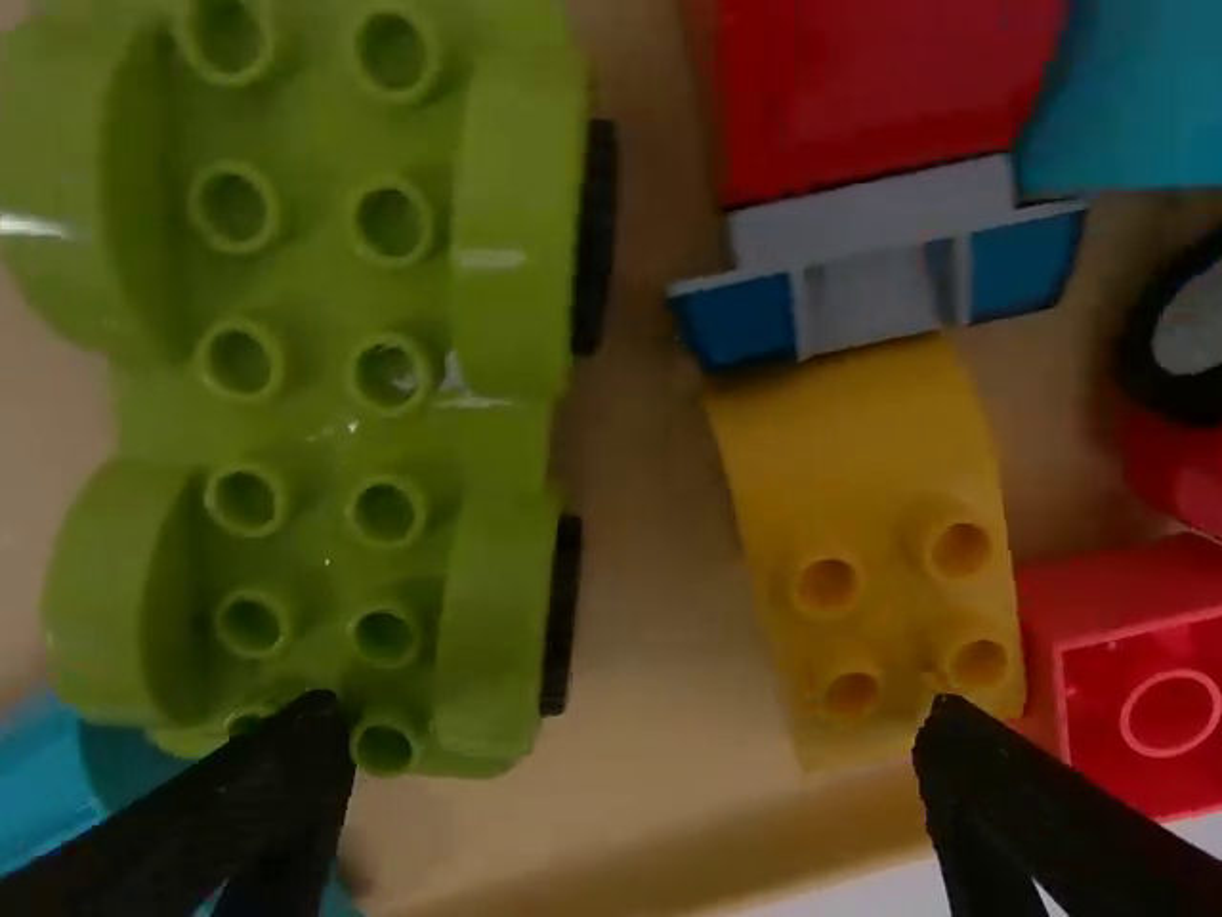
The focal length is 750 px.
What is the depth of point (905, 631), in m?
0.093
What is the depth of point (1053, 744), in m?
0.098
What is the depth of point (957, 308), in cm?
8.8
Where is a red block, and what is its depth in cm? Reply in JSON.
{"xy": [837, 90], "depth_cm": 7.6}
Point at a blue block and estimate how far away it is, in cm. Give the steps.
Location: (1024, 258)
Edge pixels: (972, 277), (1073, 258)
Apparent size = sqrt((1073 - 972)^2 + (277 - 258)^2) = 103 px
True size: about 1.2 cm
Distance = focal length * true size / apparent size = 750 * 1.2 / 103 = 8.7 cm
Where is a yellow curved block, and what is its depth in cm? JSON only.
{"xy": [860, 459], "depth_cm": 8.9}
